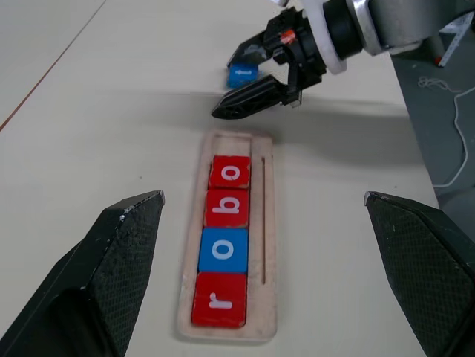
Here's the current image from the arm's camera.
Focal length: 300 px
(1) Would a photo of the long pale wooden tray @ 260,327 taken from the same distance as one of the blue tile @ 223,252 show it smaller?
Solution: no
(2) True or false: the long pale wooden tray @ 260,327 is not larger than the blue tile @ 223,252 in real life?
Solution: false
